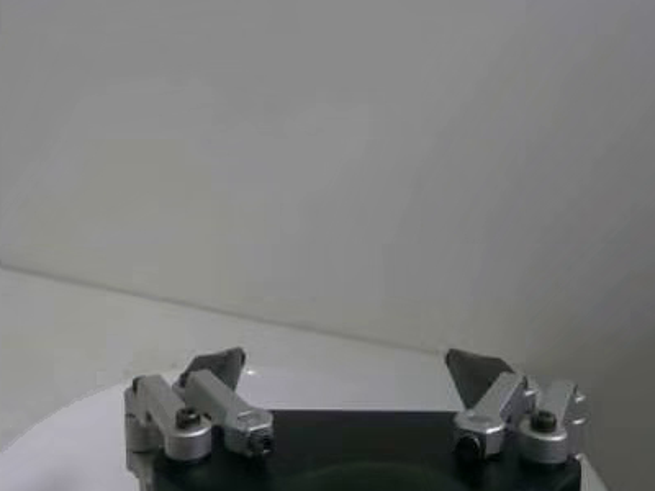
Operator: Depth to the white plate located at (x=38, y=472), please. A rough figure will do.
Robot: 29 centimeters
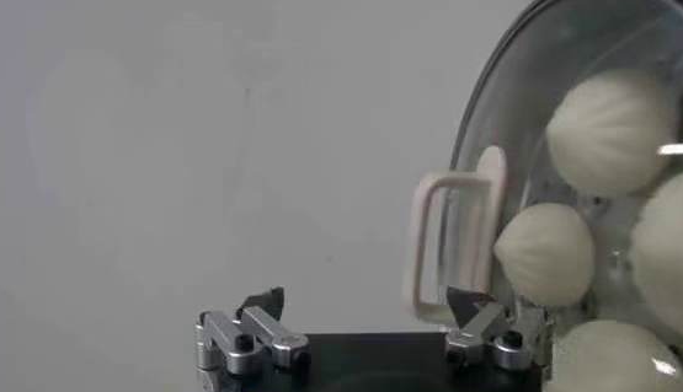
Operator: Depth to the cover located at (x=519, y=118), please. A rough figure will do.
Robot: 33 centimeters
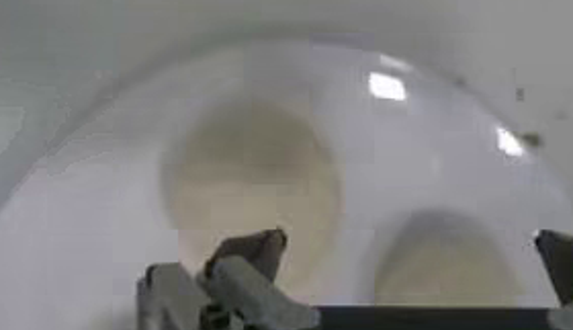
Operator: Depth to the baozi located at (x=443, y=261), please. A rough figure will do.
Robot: 34 centimeters
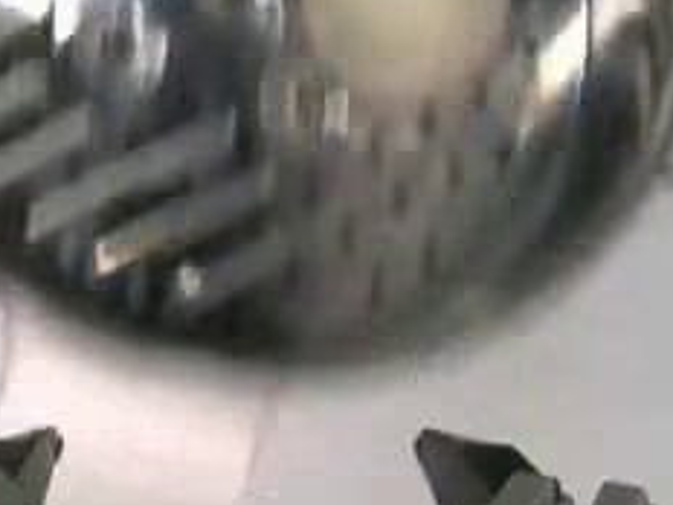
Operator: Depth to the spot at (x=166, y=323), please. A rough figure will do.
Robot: 32 centimeters
